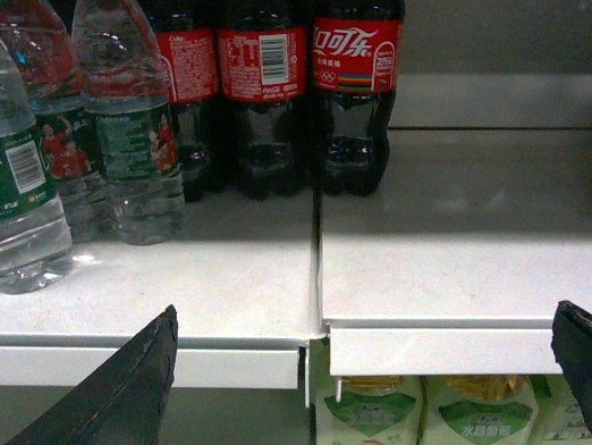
<question>What's the distance to the spot at 160,297 from the camera position?</question>
<answer>About 0.336 meters</answer>
<question>Find the distance between the spot at 18,74 and the camera.</question>
<answer>About 0.300 meters</answer>
<question>I'd like to know the distance between the spot at 448,388 and the spot at 160,297.</question>
<answer>About 0.254 meters</answer>
<question>How far into the scene is the spot at 194,142, counting from the camera?</question>
<answer>About 0.424 meters</answer>
